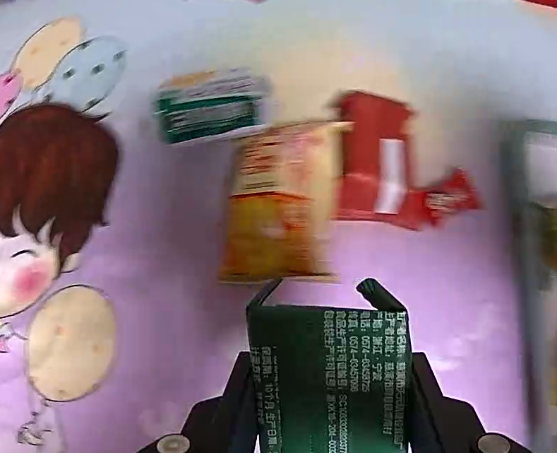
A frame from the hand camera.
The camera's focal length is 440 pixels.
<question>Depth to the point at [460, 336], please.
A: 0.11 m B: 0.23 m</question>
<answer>B: 0.23 m</answer>
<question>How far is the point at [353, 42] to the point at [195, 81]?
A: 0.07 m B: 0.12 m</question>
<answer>B: 0.12 m</answer>
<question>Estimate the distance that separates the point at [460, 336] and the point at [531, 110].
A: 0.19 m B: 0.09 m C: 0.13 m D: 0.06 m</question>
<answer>A: 0.19 m</answer>
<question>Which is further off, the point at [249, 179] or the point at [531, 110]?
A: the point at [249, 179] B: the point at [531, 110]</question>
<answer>B: the point at [531, 110]</answer>
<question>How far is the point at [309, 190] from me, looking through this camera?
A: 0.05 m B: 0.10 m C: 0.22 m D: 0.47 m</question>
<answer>C: 0.22 m</answer>
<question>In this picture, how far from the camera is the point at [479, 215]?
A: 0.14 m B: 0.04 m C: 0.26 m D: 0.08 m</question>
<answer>C: 0.26 m</answer>
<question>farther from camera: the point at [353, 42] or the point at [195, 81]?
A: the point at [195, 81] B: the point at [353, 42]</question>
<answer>B: the point at [353, 42]</answer>
